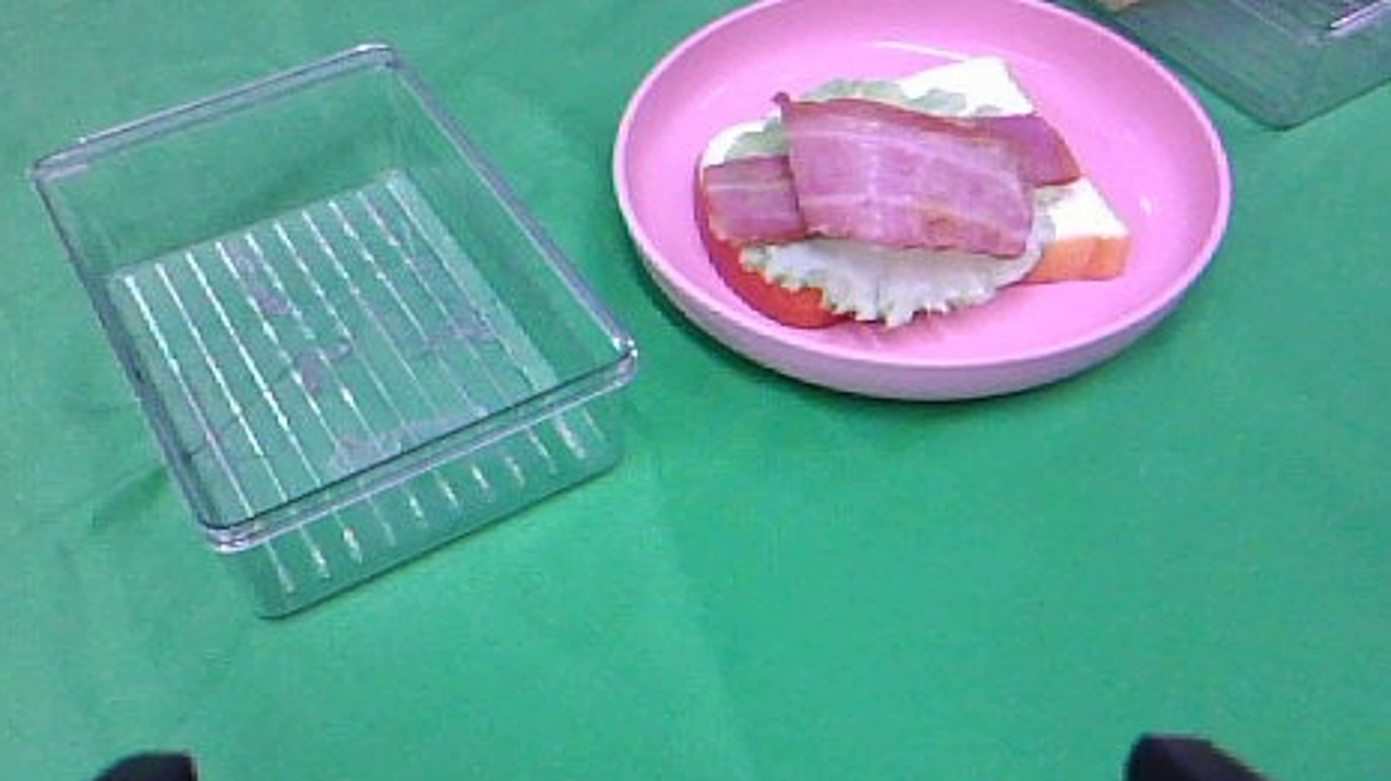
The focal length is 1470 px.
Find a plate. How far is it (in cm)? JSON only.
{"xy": [1144, 136], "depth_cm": 53.8}
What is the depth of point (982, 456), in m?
0.465
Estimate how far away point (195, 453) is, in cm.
47.3
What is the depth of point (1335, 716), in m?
0.402
